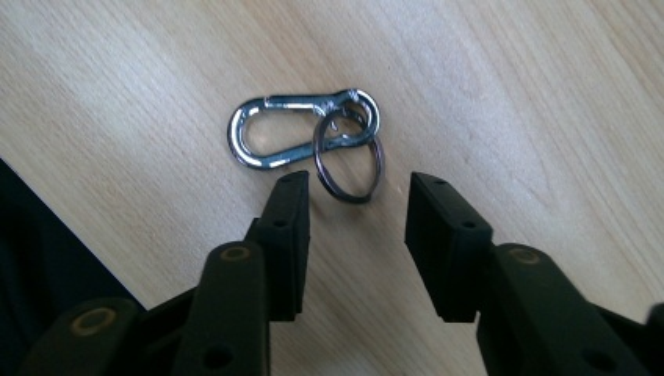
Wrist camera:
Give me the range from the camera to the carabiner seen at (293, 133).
about 0.113 m
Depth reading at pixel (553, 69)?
about 0.116 m
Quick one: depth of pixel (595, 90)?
about 0.118 m
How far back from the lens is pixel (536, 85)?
about 0.116 m
